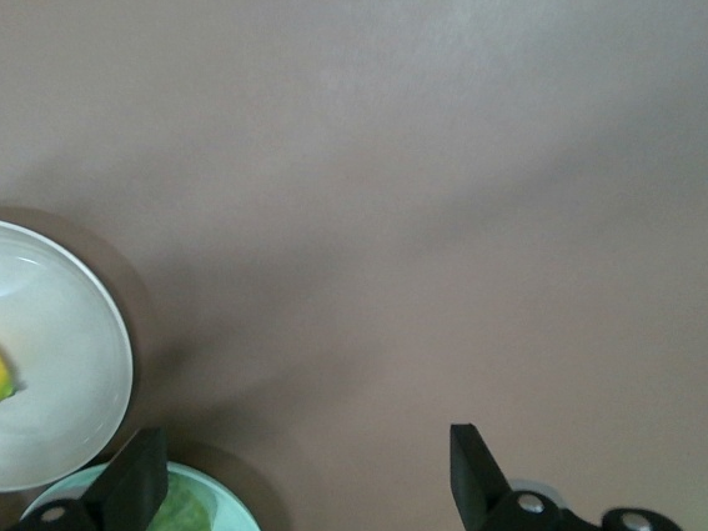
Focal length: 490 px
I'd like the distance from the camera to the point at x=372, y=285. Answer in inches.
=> 13.7 inches
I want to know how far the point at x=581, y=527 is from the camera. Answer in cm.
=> 10.6 centimetres
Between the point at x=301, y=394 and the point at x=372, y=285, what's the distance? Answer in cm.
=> 10.1 centimetres
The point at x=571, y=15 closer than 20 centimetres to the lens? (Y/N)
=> N
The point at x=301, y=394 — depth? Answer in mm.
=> 368 millimetres
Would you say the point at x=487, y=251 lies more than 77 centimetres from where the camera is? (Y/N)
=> N
